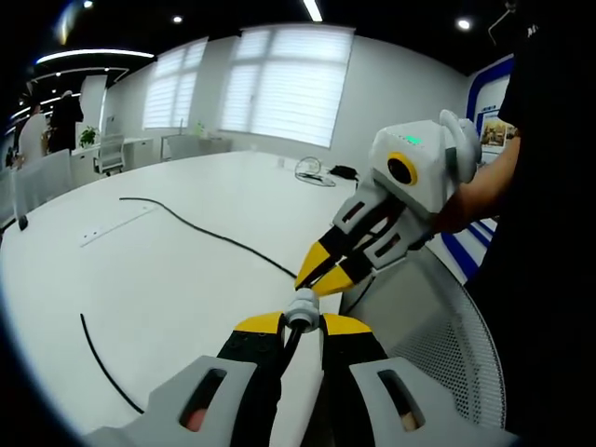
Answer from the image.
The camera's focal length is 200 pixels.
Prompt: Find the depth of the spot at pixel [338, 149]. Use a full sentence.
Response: The image puts the spot at pixel [338, 149] at a depth of 228.3 centimetres.

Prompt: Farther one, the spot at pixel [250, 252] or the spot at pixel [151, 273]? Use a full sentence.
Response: Seen from the camera, of the spot at pixel [250, 252] and the spot at pixel [151, 273] the further one is the spot at pixel [250, 252].

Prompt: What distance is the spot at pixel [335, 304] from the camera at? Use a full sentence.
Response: Relative to the camera, the spot at pixel [335, 304] sits at a depth of 33.6 centimetres.

